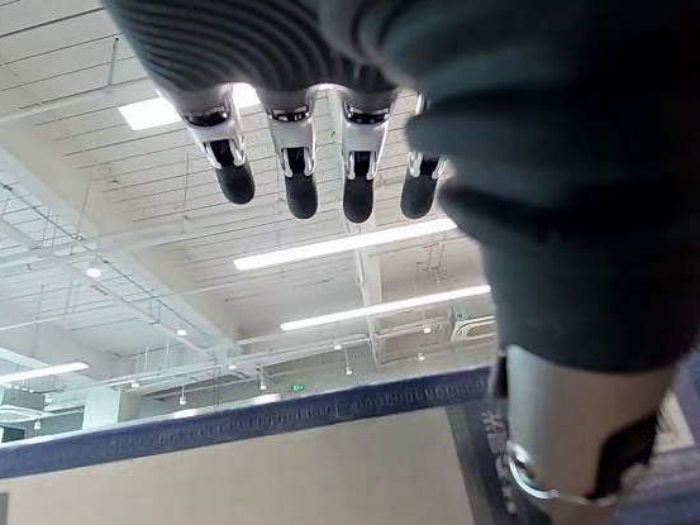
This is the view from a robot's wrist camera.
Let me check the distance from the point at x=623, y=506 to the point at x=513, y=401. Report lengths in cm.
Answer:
distance from the point at x=623, y=506 to the point at x=513, y=401 is roughly 10.1 cm
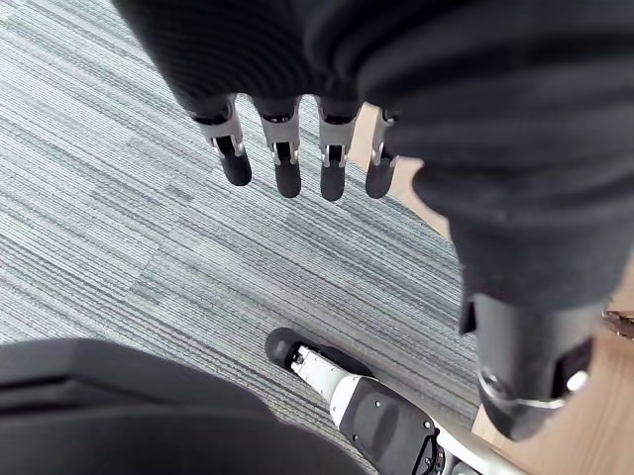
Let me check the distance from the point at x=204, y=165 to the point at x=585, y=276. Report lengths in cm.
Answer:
distance from the point at x=204, y=165 to the point at x=585, y=276 is roughly 55.7 cm
